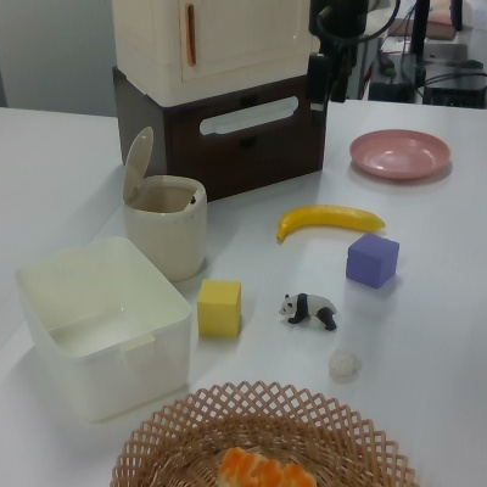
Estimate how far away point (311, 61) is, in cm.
95.7
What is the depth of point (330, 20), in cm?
94.8
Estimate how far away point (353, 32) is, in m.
0.957
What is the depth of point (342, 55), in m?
0.984
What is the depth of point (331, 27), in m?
0.952
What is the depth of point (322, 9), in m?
0.946
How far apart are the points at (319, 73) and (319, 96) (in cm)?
2.9
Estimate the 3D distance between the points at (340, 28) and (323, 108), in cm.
10.4
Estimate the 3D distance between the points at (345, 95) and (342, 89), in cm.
1.0
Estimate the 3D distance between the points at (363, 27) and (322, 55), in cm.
6.8
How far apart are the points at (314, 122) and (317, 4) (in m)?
0.151
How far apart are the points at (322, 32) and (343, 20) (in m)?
0.031
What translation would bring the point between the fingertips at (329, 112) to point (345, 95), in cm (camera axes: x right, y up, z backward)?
2.7, 3.0, -2.0
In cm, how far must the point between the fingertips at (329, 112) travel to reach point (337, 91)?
4.5
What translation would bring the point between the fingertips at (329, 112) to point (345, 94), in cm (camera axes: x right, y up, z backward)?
2.7, 3.1, -1.9
